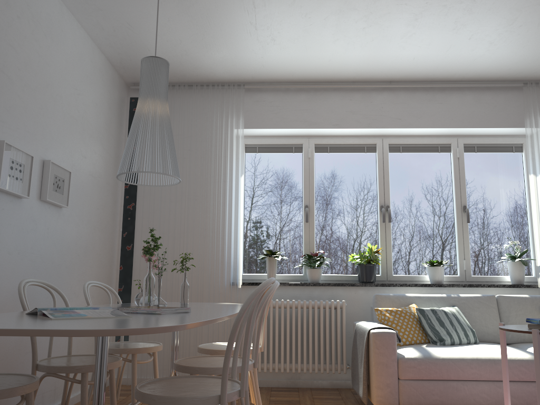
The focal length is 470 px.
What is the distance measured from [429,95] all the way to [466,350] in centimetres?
253

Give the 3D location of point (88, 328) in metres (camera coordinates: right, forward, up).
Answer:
(-0.47, 1.20, -0.30)

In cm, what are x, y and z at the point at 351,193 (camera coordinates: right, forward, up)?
(83, 477, 17)

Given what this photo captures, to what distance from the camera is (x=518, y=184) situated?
15.5ft

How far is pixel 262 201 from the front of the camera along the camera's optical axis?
4791 millimetres

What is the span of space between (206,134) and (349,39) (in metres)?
1.61

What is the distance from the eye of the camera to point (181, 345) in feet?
14.0

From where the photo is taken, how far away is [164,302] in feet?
7.64

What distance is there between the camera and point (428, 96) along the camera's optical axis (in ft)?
15.2

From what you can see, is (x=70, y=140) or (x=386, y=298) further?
(x=386, y=298)

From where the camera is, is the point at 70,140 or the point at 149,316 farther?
the point at 70,140

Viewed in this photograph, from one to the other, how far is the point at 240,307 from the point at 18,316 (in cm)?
125

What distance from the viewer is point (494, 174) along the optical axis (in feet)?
15.6

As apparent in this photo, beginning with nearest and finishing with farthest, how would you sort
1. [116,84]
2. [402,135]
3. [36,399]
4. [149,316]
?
[149,316], [36,399], [116,84], [402,135]

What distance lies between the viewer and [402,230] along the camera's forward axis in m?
4.69

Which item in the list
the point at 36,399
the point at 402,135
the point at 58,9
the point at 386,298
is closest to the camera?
the point at 36,399

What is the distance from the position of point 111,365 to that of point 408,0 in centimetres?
304

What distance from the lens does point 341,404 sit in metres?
3.61

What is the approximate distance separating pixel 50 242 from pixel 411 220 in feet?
10.8

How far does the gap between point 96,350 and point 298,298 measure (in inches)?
111

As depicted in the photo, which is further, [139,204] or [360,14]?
[139,204]

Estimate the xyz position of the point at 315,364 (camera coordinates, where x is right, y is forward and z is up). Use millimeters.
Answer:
(395, 4053, -1335)

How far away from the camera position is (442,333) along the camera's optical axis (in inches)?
140
